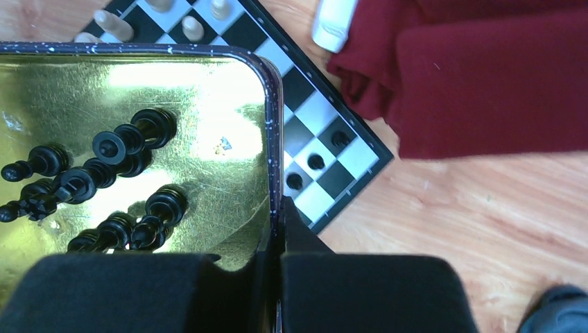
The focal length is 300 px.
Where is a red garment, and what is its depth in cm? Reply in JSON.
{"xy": [466, 69], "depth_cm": 15.8}
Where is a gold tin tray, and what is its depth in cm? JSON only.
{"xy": [76, 89], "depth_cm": 13.6}
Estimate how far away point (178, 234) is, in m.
0.159
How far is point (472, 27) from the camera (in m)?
0.156
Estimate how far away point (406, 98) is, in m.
0.202
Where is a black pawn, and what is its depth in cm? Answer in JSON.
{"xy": [150, 131], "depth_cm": 13.3}
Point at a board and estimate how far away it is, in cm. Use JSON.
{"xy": [319, 116], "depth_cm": 29.2}
